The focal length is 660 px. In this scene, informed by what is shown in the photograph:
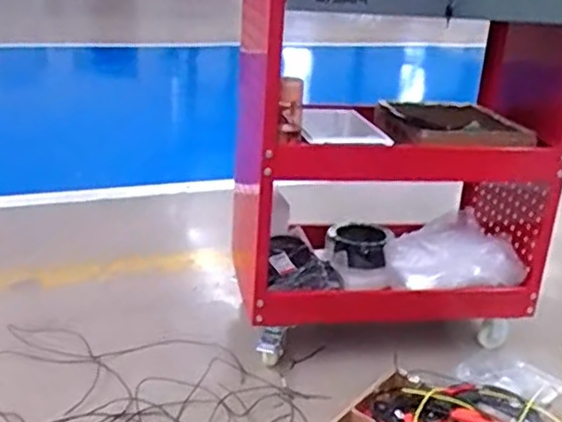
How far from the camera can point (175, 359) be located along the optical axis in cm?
149.8

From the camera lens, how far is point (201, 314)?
1.846m

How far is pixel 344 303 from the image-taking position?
155.9 centimetres

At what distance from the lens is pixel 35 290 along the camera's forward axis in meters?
1.728

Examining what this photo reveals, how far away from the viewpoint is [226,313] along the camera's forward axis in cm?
187.5

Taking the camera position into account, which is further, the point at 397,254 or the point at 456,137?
the point at 397,254

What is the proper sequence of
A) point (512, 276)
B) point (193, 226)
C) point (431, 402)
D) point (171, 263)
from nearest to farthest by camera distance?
point (431, 402) → point (512, 276) → point (171, 263) → point (193, 226)

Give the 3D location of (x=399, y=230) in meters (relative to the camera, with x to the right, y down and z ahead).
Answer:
(0.316, 0.052, 1.782)

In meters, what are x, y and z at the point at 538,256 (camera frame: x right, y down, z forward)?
(0.620, 0.109, 1.611)

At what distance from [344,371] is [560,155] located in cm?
71.8

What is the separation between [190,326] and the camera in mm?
1823

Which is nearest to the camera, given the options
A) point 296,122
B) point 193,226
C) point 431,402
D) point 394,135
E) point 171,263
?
point 431,402

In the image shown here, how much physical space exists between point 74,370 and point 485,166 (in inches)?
40.69

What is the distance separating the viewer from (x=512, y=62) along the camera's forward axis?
68.84 inches

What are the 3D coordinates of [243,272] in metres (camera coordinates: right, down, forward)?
(-0.105, 0.172, 1.861)

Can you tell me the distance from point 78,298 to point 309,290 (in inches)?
24.82

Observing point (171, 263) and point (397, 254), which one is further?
point (171, 263)

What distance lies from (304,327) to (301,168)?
1.369 feet

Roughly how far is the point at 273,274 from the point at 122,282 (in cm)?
52.9

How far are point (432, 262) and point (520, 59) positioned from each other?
1.879 feet

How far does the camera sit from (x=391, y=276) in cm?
163.7

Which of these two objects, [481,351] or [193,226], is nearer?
[481,351]

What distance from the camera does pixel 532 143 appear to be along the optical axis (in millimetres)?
1467
